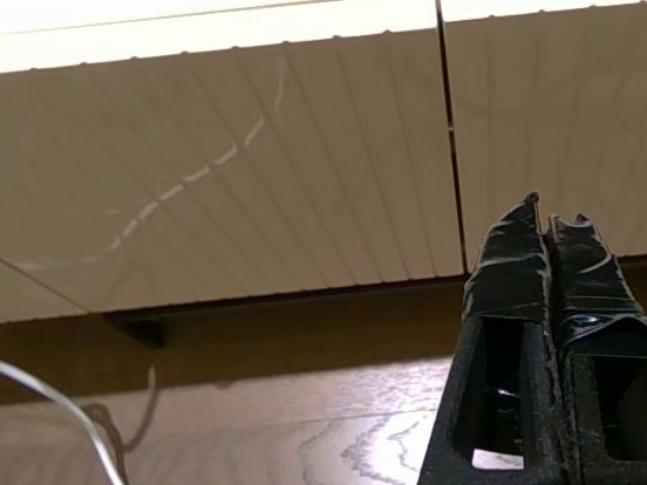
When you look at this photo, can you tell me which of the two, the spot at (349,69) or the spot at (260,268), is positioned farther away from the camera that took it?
the spot at (260,268)
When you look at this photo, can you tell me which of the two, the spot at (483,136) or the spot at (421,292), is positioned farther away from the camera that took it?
the spot at (421,292)
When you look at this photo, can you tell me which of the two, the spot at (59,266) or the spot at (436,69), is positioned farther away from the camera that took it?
the spot at (59,266)
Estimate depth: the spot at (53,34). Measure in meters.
0.395 m
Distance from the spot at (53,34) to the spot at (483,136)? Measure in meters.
0.225 m
